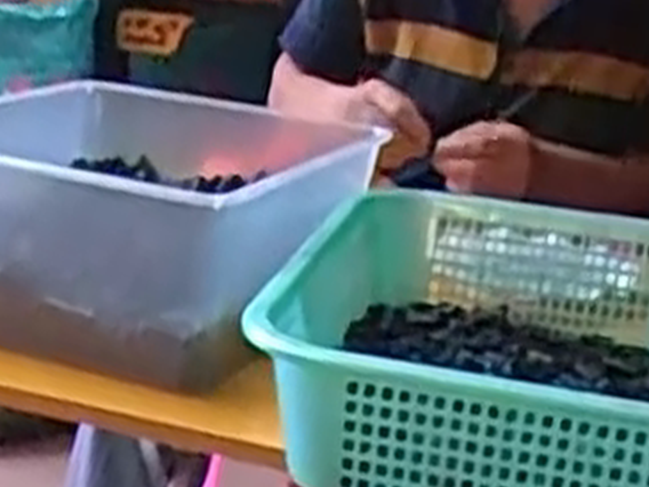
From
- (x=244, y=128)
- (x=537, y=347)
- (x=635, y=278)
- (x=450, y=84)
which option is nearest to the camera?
(x=537, y=347)

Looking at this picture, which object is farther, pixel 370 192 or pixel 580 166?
pixel 580 166

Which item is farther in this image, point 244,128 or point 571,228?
point 244,128

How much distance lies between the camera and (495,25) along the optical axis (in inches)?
58.45

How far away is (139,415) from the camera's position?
2.804 ft

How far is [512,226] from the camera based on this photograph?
105.5cm

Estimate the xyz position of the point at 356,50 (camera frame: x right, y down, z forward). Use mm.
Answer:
(37, -222, 1540)

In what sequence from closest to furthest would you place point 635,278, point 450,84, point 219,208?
point 219,208 → point 635,278 → point 450,84

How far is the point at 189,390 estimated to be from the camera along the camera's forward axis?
0.893 m

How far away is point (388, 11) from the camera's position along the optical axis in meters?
1.485

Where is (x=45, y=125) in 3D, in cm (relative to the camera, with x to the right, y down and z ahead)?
(-23.6, -10.0, 112.7)

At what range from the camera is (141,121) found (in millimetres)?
1151

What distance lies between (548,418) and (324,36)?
0.889m

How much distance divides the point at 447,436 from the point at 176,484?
0.515 metres

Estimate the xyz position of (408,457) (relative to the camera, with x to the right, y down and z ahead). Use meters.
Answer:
(0.045, 0.115, 0.732)

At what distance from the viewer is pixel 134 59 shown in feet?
6.437

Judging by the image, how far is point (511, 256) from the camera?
41.73 inches

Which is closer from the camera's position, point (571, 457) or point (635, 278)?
point (571, 457)

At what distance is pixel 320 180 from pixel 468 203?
0.579ft

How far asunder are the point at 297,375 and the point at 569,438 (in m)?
0.145

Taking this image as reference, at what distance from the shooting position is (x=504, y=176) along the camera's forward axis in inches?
54.16

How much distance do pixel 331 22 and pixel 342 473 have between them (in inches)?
33.36

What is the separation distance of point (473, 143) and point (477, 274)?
299mm
